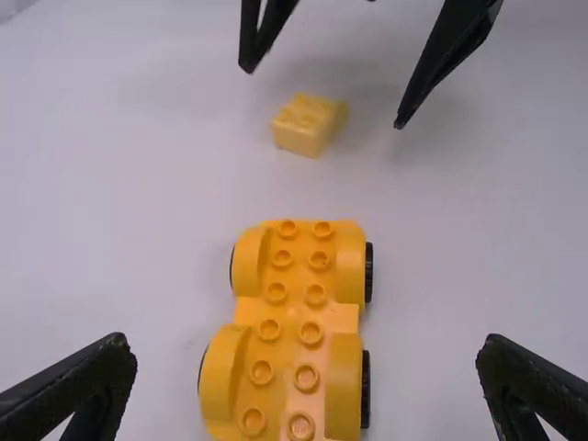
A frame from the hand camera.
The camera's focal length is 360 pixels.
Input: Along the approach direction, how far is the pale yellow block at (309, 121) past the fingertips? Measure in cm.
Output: 15.2 centimetres
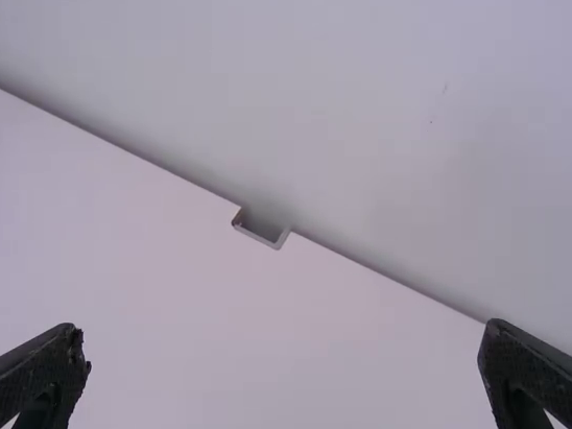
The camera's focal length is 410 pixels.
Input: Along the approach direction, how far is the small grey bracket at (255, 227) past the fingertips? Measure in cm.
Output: 37.4 centimetres
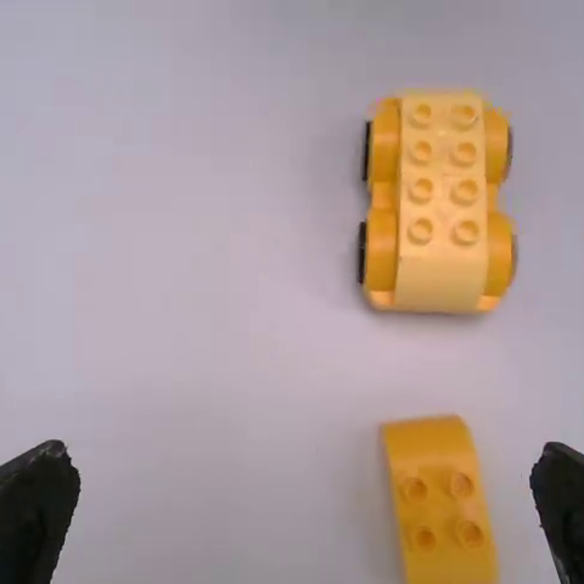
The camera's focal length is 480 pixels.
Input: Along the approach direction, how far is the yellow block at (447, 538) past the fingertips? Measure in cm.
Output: 4.1 centimetres
